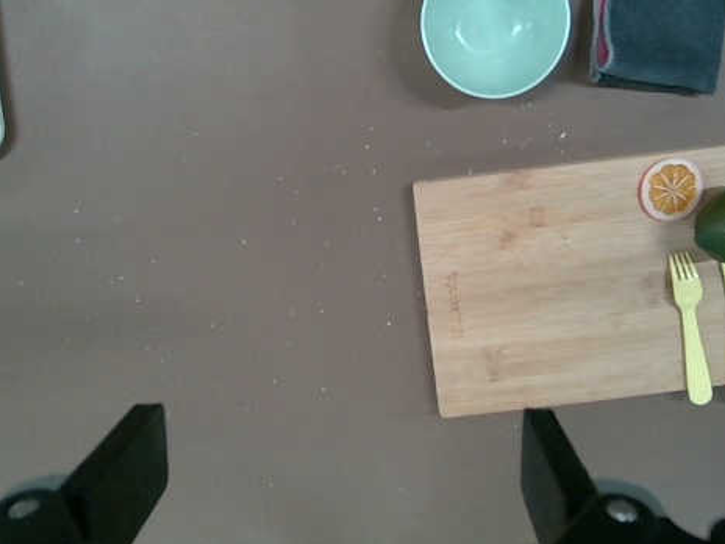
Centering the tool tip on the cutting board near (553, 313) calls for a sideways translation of 17.1 centimetres right.
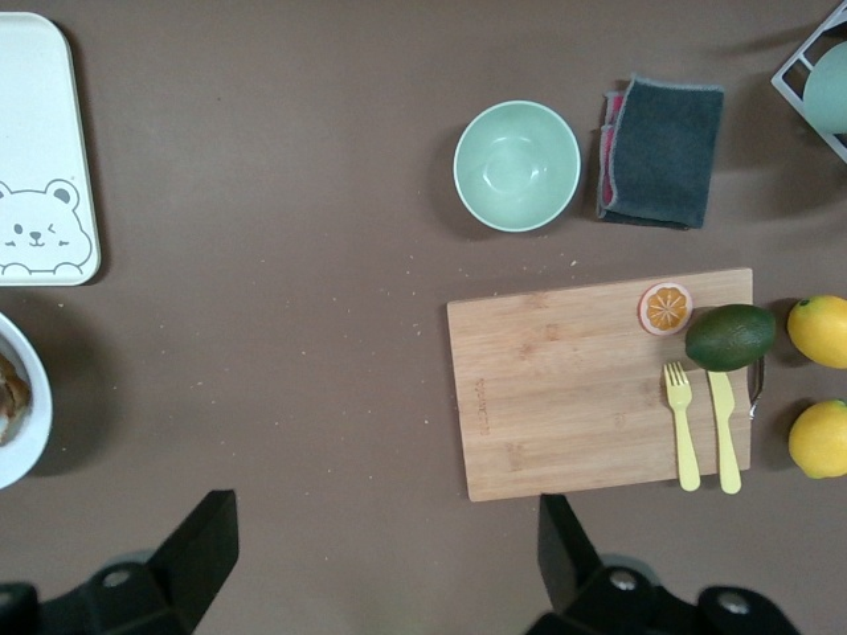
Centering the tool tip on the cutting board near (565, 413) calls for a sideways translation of 17.1 centimetres right.
